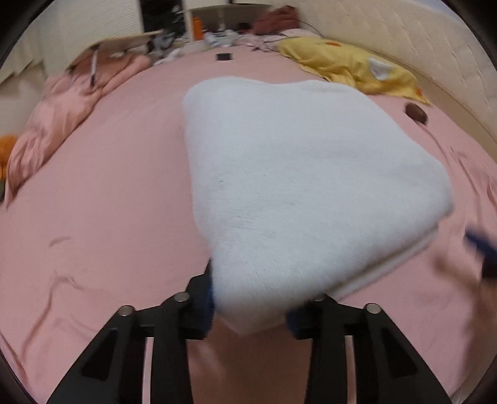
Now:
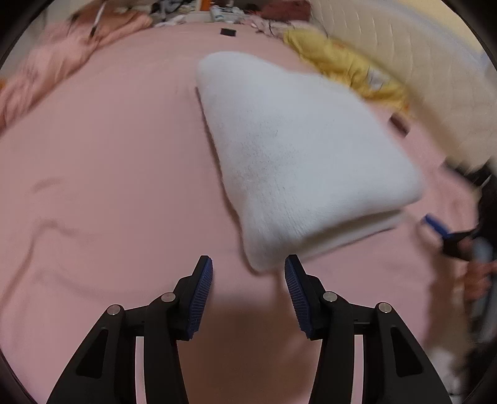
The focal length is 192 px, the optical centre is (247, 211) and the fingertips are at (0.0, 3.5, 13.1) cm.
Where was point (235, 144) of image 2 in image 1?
[212, 188]
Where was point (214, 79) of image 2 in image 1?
[193, 114]
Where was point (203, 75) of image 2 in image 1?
[185, 111]
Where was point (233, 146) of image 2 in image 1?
[209, 191]
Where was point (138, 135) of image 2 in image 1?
[134, 186]
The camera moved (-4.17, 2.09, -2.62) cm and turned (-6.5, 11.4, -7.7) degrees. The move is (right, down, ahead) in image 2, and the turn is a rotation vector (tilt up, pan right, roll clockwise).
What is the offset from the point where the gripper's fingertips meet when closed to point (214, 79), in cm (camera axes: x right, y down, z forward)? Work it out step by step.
Same point in image 1: (193, 114)
Lens distortion: large, but it mostly cancels out here
Corrected for the turn = (193, 114) rotated by (6.5, -11.4, 7.7) degrees = (161, 65)
Disparity in x = 161 - 214 = -53 px
Pixels from centre = 161 - 247 = -86 px
Depth = (focal length * move right - pixels from centre * move ahead) / disparity = (192 * (-4.17) - (-86) * (-2.62)) / (-53) = (-800.64 - 225.32) / (-53) = -1025.96 / (-53) = 19.4 cm
Right of the camera ~ -4.1 cm
Down from the camera ~ -16.3 cm
Offset = (right, down, depth) - fingertips = (-4.1, -16.3, 19.4) - (0.0, 3.5, 13.1) = (-4.1, -19.8, 6.3) cm
Between the fingers? no
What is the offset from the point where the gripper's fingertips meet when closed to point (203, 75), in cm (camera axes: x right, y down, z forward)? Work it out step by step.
Same point in image 1: (185, 111)
Lens distortion: large, but it mostly cancels out here
Corrected for the turn = (185, 111) rotated by (6.5, -11.4, 7.7) degrees = (151, 59)
Disparity in x = 151 - 203 = -52 px
Pixels from centre = 151 - 247 = -96 px
Depth = (focal length * move right - pixels from centre * move ahead) / disparity = (192 * (-4.17) - (-96) * (-2.62)) / (-52) = (-800.64 - 251.52) / (-52) = -1052.16 / (-52) = 20.2 cm
Right of the camera ~ -5.9 cm
Down from the camera ~ -18.1 cm
Offset = (right, down, depth) - fingertips = (-5.9, -18.1, 20.2) - (0.0, 3.5, 13.1) = (-5.9, -21.6, 7.1) cm
Between the fingers? no
